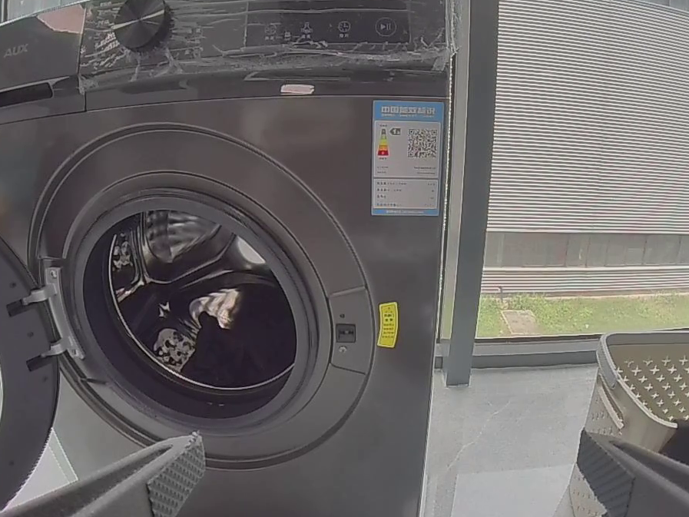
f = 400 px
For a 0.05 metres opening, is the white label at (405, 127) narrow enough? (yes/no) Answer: No.
